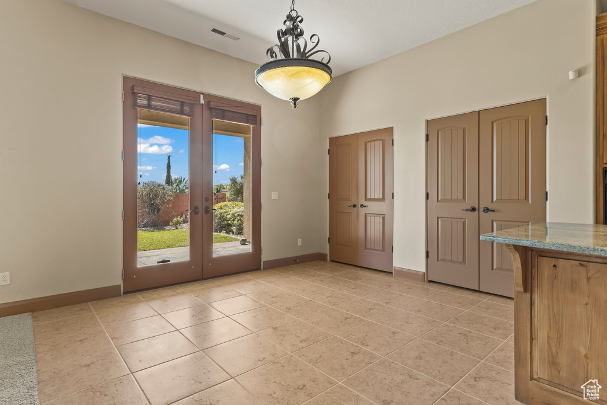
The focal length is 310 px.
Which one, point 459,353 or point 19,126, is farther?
point 19,126

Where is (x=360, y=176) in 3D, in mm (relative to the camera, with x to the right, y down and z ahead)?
(959, -437, 5242)

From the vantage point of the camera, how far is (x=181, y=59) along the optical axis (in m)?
4.23

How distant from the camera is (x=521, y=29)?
11.5ft

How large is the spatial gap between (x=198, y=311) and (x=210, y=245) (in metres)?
1.40

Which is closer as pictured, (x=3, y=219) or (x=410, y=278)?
(x=3, y=219)

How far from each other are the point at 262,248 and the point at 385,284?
201 cm

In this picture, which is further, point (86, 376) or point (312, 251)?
point (312, 251)

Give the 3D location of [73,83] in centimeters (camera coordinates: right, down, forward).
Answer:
(-254, -131, 346)

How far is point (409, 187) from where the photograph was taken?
4559 millimetres

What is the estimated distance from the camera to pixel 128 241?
3.83 metres

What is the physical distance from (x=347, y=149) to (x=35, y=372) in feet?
15.4

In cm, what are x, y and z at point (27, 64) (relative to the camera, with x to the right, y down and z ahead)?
(-282, -141, 320)

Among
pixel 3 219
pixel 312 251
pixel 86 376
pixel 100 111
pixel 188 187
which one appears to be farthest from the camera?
pixel 312 251

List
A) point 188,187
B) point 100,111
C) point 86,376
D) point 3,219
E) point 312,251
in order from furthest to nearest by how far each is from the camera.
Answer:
1. point 312,251
2. point 188,187
3. point 100,111
4. point 3,219
5. point 86,376

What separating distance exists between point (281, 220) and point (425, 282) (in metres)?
2.45

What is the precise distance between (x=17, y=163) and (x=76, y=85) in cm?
103

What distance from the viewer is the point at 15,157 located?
313 centimetres

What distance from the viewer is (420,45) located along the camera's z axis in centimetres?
440

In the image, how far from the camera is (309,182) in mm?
5762

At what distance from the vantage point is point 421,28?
3963 mm

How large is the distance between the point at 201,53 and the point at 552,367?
4913mm

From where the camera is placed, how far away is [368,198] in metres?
5.13
